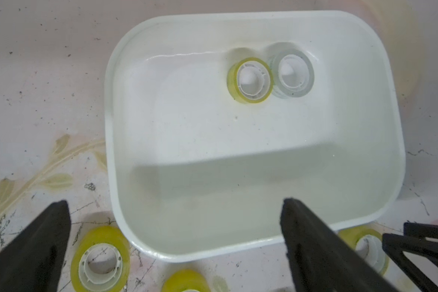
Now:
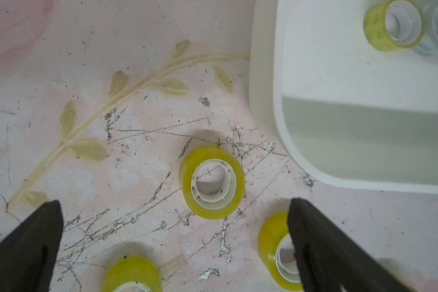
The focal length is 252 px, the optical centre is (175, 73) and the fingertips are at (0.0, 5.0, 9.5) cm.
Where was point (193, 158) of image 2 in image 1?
[81, 245]
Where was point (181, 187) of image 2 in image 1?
[71, 277]
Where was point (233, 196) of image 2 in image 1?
[121, 273]
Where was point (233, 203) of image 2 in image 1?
[121, 280]
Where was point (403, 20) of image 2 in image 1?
[258, 74]
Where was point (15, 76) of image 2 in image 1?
out of view
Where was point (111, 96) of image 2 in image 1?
out of view
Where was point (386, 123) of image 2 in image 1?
[261, 166]
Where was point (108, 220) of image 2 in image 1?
out of view
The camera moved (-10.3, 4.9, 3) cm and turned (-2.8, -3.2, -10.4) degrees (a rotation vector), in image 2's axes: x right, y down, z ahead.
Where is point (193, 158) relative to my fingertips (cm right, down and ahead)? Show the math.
Match in image 1: (81, 245)
Lens distortion: small
Without the rotation = (81, 245) rotated by (2.8, 3.2, 10.4) degrees = (72, 207)
Shift in x = 72 − 193 = -121 px
Pixels from centre = 72 − 175 = -103 px
Depth = (focal length × move right − pixels from centre × move ahead) ÷ shift = (252 × (-10.3) − (-103) × 3) ÷ (-121) = (-2595.6 − (-309)) ÷ (-121) = -2286.6 ÷ (-121) = 18.9 cm
Right of the camera ≈ 1.3 cm
Down from the camera ≈ 5.9 cm
Offset = (right, down, depth) − fingertips = (1.3, 5.9, 18.9) − (0.0, 5.0, 9.5) = (1.3, 0.9, 9.4) cm
If I closed now, would that point be between the fingertips? no
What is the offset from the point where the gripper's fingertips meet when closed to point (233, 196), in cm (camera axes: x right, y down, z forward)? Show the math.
Match in image 1: (121, 273)
Lens distortion: small
Without the rotation = (121, 273) rotated by (2.8, 3.2, 10.4) degrees = (105, 240)
Shift in x = 105 − 233 = -128 px
Pixels from centre = 105 − 175 = -70 px
Depth = (focal length × move right − pixels from centre × move ahead) ÷ shift = (252 × (-10.3) − (-70) × 3) ÷ (-128) = (-2595.6 − (-210)) ÷ (-128) = -2385.6 ÷ (-128) = 18.6 cm
Right of the camera ≈ 4.3 cm
Down from the camera ≈ 8.5 cm
Offset = (right, down, depth) − fingertips = (4.3, 8.5, 18.6) − (0.0, 5.0, 9.5) = (4.3, 3.5, 9.1) cm
If I closed now, would that point be between the fingertips? no
